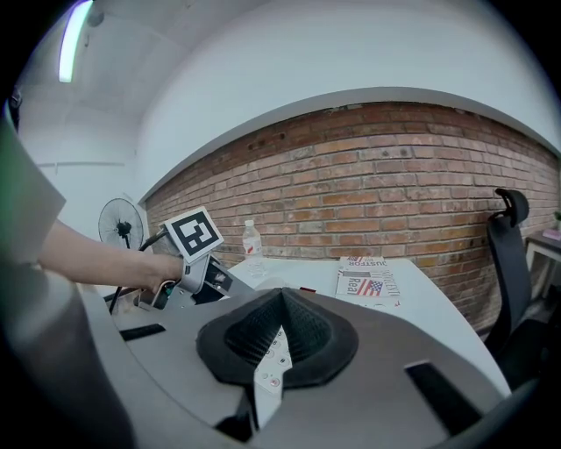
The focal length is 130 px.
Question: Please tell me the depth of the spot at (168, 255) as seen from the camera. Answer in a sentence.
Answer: Measured from the camera, the spot at (168, 255) is 153 millimeters away.

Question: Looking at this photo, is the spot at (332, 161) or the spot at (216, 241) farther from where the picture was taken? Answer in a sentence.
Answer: Between the spot at (332, 161) and the spot at (216, 241), the more distant from the lens is the spot at (332, 161).

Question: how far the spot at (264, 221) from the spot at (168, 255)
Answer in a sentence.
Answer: The straight-line distance between the spot at (264, 221) and the spot at (168, 255) is 552 millimeters.

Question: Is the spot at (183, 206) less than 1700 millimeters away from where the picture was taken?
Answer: Yep.

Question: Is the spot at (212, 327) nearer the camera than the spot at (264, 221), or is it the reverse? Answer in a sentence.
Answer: Of the spot at (212, 327) and the spot at (264, 221), the one in front from the camera's view is the spot at (212, 327).

